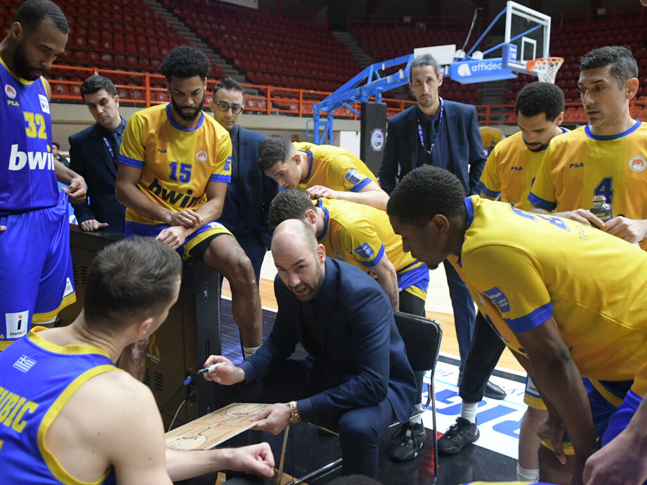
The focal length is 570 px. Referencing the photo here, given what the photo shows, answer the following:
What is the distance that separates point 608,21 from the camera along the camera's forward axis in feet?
71.2

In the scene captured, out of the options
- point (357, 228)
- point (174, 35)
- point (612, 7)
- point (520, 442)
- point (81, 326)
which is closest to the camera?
point (81, 326)

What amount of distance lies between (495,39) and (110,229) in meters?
21.9

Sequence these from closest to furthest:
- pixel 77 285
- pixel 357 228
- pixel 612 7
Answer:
1. pixel 357 228
2. pixel 77 285
3. pixel 612 7

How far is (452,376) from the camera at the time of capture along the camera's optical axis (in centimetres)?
424

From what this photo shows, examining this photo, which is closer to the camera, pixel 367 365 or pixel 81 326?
pixel 81 326

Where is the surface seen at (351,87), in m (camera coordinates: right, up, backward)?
(0.63, 3.50, -12.78)

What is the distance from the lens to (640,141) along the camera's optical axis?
2.62 m

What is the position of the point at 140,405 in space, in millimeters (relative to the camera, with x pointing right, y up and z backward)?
(-415, -368, -1277)

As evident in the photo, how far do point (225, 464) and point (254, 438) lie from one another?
153 centimetres

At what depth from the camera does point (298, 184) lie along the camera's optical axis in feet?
12.9

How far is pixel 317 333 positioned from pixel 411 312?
1086 millimetres

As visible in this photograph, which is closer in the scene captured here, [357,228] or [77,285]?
[357,228]

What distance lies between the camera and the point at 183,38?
59.9 feet

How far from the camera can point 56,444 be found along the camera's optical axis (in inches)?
48.2

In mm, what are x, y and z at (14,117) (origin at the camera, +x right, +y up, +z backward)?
(-1435, 579, -2605)

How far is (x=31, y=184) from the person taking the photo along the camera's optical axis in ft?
8.93

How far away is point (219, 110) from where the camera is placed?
425 cm

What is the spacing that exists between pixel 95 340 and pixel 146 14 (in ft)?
63.1

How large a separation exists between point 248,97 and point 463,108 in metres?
11.6

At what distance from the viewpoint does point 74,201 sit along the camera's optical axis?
3617 mm

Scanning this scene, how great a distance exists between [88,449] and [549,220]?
1.54m
